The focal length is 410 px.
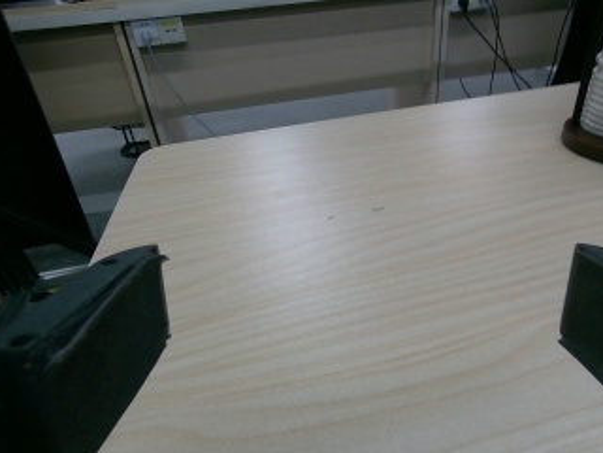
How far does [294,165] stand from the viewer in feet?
1.118

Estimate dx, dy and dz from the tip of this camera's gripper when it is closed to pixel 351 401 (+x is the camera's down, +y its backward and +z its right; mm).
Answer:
(58, -40, 1)

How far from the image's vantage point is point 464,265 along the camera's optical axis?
0.211 meters

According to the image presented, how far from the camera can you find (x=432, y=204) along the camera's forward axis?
0.265 m

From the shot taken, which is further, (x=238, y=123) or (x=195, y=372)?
(x=238, y=123)

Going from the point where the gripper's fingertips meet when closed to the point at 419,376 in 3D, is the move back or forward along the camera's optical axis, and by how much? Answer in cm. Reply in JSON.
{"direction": "forward", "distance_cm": 4.5}

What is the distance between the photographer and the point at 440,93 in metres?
1.726

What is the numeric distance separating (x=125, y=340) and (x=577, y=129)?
1.245 ft

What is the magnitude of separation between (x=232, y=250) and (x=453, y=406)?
147 millimetres

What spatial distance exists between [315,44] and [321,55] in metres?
0.048

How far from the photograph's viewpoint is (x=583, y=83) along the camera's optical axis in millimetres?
338

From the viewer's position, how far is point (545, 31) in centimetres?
162.1

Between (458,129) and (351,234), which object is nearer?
(351,234)

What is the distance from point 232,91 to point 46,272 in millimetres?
924

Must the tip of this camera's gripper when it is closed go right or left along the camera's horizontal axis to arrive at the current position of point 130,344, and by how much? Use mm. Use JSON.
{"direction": "left", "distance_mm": 48}

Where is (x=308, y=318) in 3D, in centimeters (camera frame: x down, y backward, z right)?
(4.2, -19.0, 0.3)

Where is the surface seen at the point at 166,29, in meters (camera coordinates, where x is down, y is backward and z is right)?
(-0.717, -1.522, -0.487)

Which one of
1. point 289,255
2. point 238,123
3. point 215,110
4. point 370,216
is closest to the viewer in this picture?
point 289,255

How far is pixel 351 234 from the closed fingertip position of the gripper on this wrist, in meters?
0.133

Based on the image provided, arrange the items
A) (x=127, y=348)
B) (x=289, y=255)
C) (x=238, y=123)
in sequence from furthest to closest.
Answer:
(x=238, y=123) → (x=289, y=255) → (x=127, y=348)

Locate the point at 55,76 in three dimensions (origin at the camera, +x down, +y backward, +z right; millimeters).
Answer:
(-550, -1563, -898)

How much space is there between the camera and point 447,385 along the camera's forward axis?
0.153 meters

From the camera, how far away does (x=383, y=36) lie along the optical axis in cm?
161.3

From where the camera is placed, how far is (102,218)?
1674 mm

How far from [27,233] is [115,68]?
715mm

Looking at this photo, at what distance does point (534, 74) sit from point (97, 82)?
1.820 m

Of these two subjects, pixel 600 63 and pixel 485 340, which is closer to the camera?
pixel 485 340
